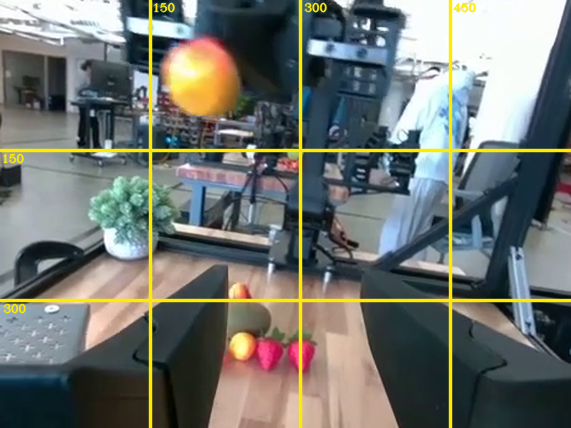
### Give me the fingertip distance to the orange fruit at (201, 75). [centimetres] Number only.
11.1

